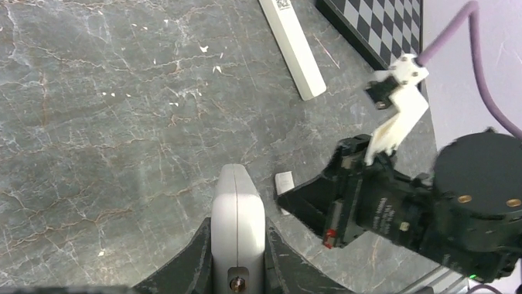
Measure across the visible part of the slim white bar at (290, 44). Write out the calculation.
Actual size ≈ 3.7 cm
Opposite edges: (280, 49), (306, 38)
Size in the image = √((306 - 280)² + (49 - 38)²) = 28 px
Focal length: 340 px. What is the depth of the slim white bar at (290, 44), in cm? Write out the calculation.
Distance from the camera = focal length · actual size / size in the image = 340 · 3.7 / 28 = 44.9 cm
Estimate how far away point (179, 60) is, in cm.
33.0
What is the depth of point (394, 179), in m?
0.282
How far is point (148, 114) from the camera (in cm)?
30.2
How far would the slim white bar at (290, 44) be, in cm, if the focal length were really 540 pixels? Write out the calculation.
Distance from the camera = focal length · actual size / size in the image = 540 · 3.7 / 28 = 71.4 cm
